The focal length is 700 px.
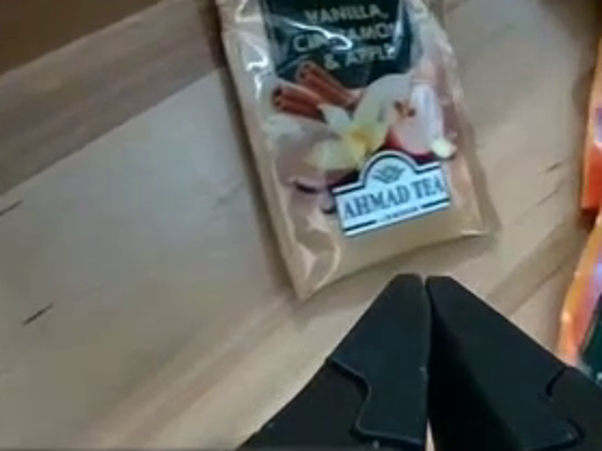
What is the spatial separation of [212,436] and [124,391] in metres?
0.022

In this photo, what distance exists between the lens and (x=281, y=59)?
0.167 m

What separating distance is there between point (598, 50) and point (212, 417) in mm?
159

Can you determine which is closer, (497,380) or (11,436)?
(497,380)

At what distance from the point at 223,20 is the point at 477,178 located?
81mm

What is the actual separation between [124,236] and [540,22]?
13.9cm

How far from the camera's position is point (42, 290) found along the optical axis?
0.146 meters

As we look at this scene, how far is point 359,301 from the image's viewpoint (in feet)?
0.572

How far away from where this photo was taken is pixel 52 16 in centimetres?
12.7

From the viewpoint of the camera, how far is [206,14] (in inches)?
6.44

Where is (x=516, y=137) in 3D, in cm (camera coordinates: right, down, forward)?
(6.3, -2.6, 19.9)

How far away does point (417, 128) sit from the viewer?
0.596ft

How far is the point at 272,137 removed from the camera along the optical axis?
0.167 m

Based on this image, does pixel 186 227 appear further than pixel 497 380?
Yes

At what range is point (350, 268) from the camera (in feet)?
0.568

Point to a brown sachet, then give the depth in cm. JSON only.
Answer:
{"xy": [354, 121], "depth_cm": 17.5}

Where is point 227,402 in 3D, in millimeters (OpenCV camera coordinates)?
(-16, 39, 160)

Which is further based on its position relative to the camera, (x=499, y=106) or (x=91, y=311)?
(x=499, y=106)
